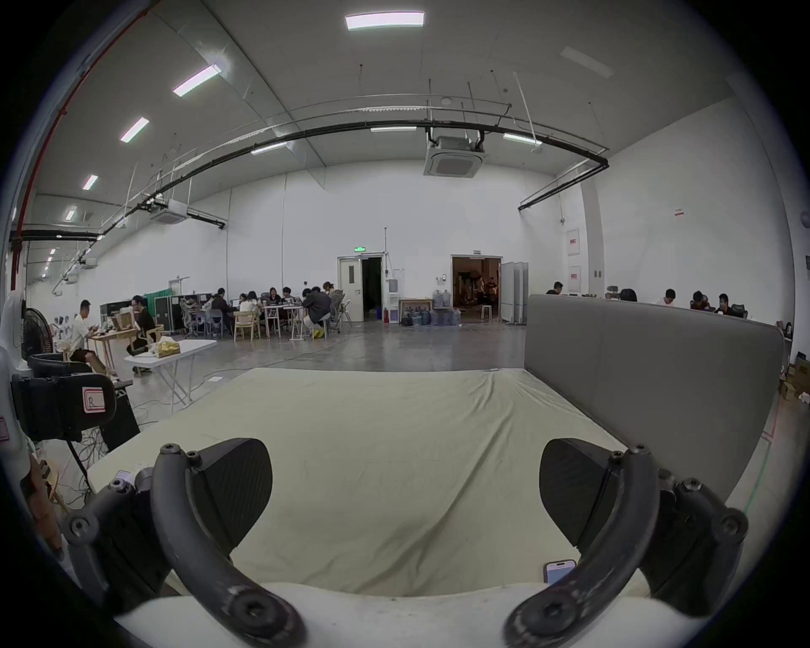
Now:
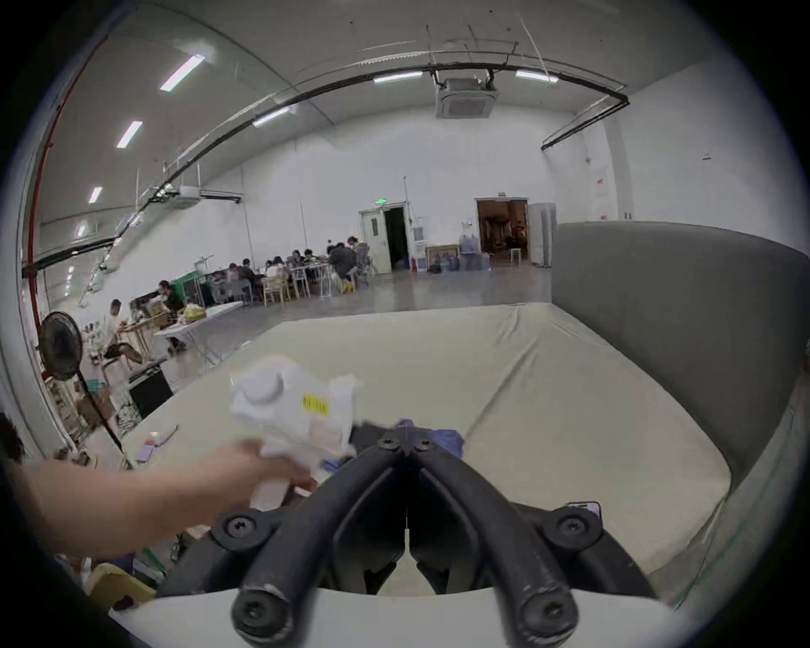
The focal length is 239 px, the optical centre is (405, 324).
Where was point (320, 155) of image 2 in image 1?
[308, 194]
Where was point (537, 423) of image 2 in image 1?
[513, 494]
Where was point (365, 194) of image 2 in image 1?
[346, 240]
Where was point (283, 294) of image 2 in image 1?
[254, 331]
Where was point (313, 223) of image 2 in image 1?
[291, 262]
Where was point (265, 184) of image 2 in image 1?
[250, 215]
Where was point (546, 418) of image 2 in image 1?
[521, 488]
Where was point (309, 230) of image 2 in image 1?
[287, 268]
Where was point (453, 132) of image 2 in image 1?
[437, 188]
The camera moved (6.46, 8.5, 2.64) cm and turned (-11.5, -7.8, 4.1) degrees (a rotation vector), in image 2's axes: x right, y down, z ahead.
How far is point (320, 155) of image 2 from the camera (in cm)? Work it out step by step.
Same point in image 1: (308, 194)
Lens distortion: too large to triangulate
Depth by eye ~ 580.6 cm
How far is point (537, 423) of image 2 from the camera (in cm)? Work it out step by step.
Same point in image 1: (513, 494)
Lens distortion: too large to triangulate
Depth by eye ~ 51.2 cm
